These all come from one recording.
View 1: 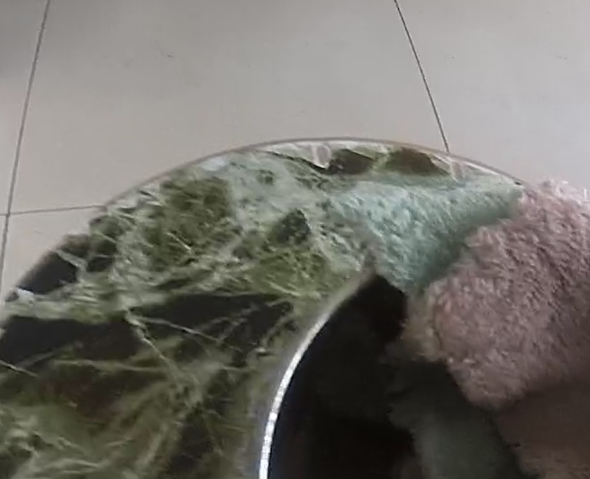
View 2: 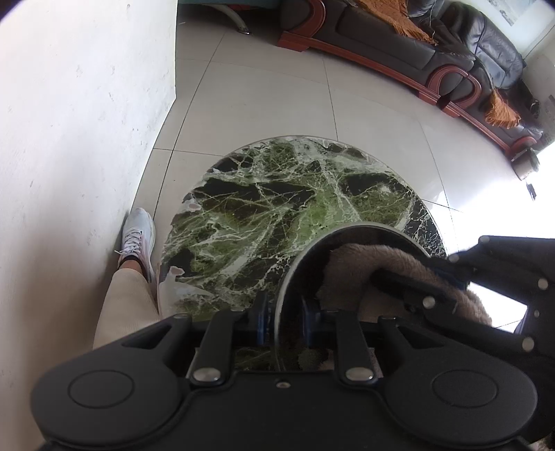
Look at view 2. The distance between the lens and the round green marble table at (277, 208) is 22cm.
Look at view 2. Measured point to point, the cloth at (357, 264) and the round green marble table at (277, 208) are 9cm apart.
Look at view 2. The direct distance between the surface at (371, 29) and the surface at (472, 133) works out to 117cm.
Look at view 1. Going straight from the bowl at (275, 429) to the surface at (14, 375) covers 11cm.
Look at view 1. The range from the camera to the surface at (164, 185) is 24cm.
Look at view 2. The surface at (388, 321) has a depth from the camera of 9cm.
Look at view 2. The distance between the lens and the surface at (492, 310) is 95cm.
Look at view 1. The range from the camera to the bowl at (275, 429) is 12cm.
